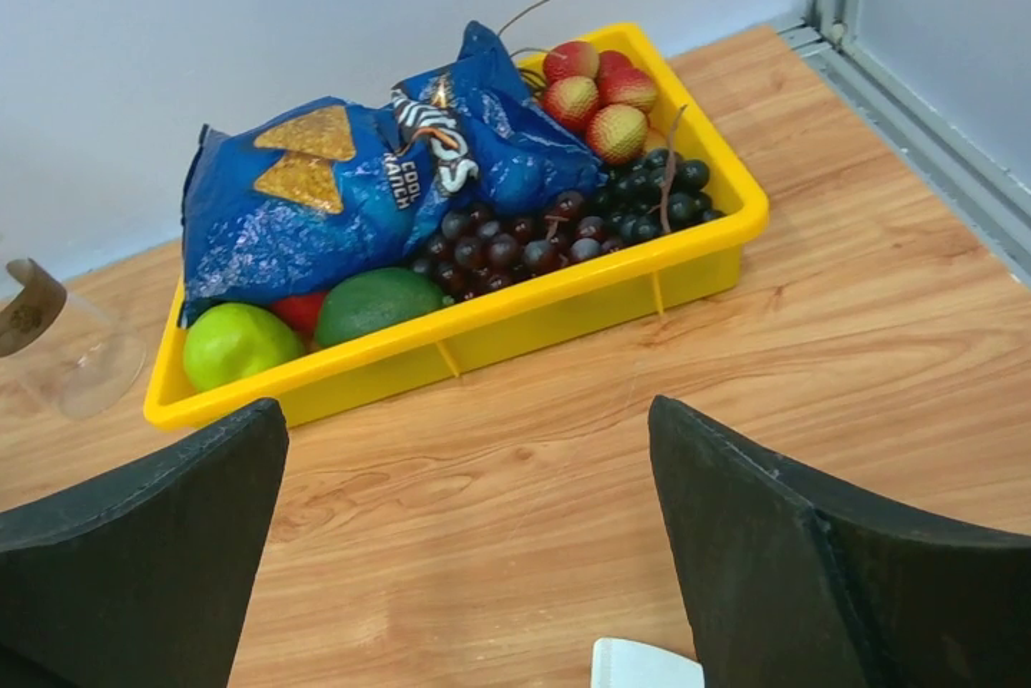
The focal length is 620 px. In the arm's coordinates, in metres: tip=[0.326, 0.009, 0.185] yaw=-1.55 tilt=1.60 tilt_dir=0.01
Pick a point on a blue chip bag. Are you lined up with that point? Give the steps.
Blue chip bag: at (321, 192)
Where the gripper would land, going straight down: (587, 626)
Error right in the picture ≈ -0.111 m
Error up in the picture ≈ 0.226 m
Picture right, in the arm's axes = (cos(yaw), sin(yaw)) = (cos(-1.55), sin(-1.55)) = (0.021, -1.000)
Picture up, in the arm's axes = (-sin(yaw), cos(yaw)) = (1.000, 0.021)
Move = error right × picture right + error up × picture up = -0.111 × (0.021, -1.000) + 0.226 × (1.000, 0.021) = (0.224, 0.116) m
New position = tip + move = (0.326, 0.009) + (0.224, 0.116) = (0.550, 0.125) m
Distance to move = √(0.224² + 0.116²) = 0.252 m
Lined up (within 0.02 m)? 0.252 ≥ 0.02, so no
